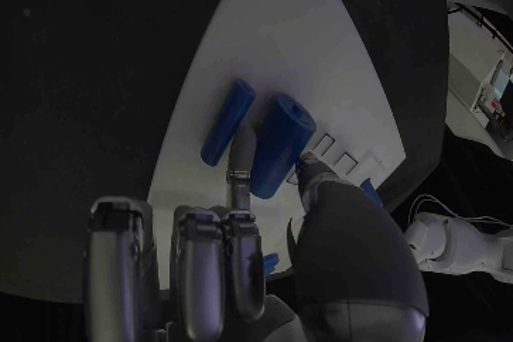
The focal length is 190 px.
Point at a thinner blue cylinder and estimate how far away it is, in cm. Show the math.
Pixel: (226, 122)
Edge pixels: (207, 164), (246, 85)
Span in the image = √((246 - 207)² + (164 - 85)²) = 88 px
Physical span ≈ 5.1 cm
Distance = focal length · physical span / span in the image = 190 · 5.1 / 88 = 11.0 cm
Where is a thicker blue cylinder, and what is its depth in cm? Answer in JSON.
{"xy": [279, 144], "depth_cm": 12.4}
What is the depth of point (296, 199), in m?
0.244
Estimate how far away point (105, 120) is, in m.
0.093
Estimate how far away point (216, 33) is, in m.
0.088
